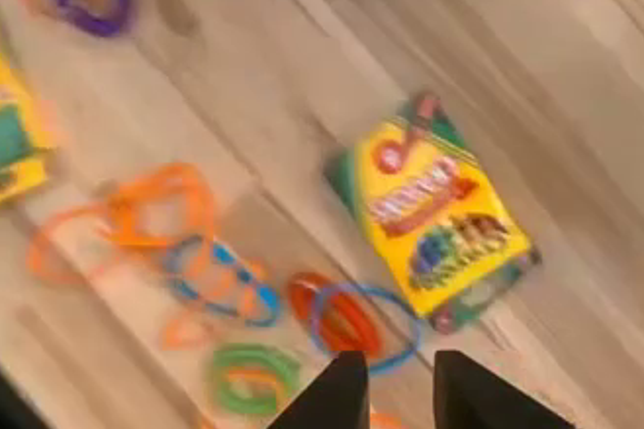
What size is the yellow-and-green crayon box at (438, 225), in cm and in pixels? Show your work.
Actual size ≈ 10.9 cm
Edge pixels: (376, 130), (489, 302)
Size in the image = sqrt((489 - 376)^2 + (302 - 130)^2) = 206 px
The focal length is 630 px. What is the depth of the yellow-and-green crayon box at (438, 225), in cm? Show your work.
Depth = focal length * actual size / size in the image = 630 * 10.9 / 206 = 33.3 cm
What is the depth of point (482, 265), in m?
0.329
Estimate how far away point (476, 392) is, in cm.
8.7
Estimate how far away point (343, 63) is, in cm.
33.9
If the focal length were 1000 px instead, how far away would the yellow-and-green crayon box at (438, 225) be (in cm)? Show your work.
Depth = focal length * actual size / size in the image = 1000 * 10.9 / 206 = 52.9 cm
